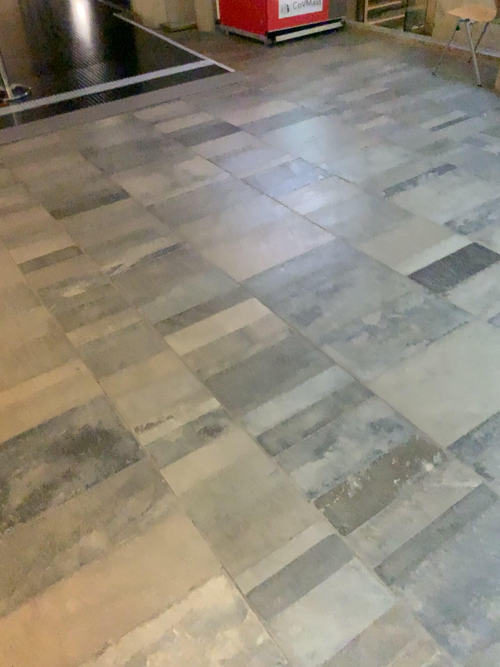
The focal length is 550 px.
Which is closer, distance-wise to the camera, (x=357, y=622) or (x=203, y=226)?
(x=357, y=622)

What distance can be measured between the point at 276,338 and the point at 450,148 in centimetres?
212

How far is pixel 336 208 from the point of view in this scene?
2.96 m

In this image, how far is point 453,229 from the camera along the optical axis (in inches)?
107

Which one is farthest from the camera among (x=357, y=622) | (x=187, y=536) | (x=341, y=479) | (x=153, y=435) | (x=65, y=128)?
(x=65, y=128)

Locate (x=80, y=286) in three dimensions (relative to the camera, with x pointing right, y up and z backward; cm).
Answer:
(-77, 18, -253)

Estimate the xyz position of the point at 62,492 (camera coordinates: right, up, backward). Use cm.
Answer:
(-56, -50, -167)

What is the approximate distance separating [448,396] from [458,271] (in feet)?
2.56

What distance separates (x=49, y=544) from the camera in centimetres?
154

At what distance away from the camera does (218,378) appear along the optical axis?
79.5 inches

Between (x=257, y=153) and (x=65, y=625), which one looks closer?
(x=65, y=625)

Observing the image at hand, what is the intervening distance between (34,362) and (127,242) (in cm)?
90

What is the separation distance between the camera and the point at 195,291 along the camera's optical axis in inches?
96.5

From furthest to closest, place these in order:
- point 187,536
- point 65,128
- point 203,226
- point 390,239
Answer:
point 65,128, point 203,226, point 390,239, point 187,536

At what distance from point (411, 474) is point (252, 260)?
1.31 metres

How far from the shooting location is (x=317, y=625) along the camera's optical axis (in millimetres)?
1339

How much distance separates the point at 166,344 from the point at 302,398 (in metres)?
0.60

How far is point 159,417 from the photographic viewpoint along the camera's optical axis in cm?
189

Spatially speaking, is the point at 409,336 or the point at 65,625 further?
the point at 409,336

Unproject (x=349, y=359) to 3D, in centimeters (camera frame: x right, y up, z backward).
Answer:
(37, -12, -206)

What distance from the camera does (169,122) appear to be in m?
4.18

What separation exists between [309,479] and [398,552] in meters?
0.32

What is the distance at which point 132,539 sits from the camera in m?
1.54
